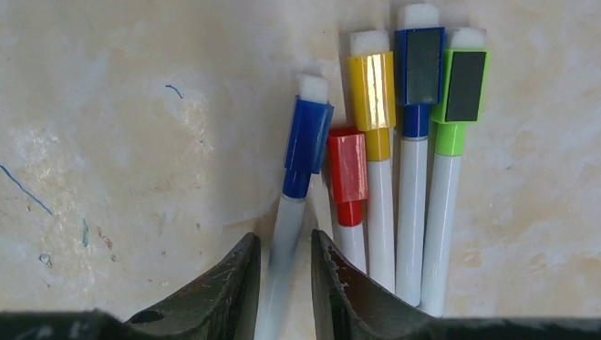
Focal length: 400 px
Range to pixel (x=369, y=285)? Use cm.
9.1 cm
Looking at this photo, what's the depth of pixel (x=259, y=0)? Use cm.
12.7 cm
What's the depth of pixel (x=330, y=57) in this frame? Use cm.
13.4 cm
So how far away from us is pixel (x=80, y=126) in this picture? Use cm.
13.4 cm
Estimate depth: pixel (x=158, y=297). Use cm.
15.5 cm
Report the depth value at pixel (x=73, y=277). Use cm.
15.0 cm
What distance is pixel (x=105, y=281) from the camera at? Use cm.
15.1 cm
